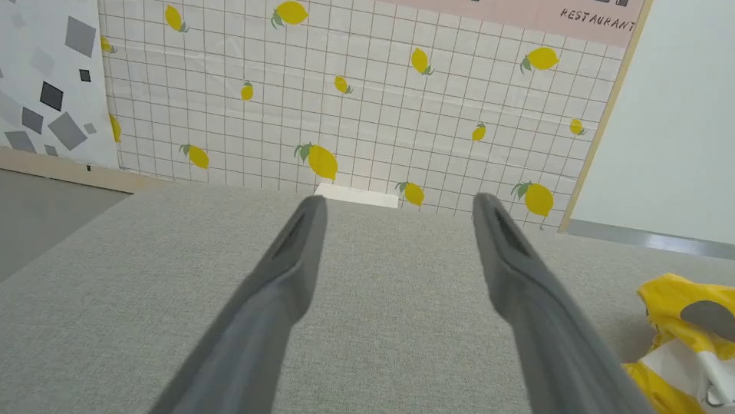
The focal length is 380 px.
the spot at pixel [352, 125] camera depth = 94.0 cm
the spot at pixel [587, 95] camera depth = 84.6 cm
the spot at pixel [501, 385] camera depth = 26.5 cm
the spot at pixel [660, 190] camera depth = 111.4 cm
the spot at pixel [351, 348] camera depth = 28.2 cm
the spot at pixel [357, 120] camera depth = 93.3 cm
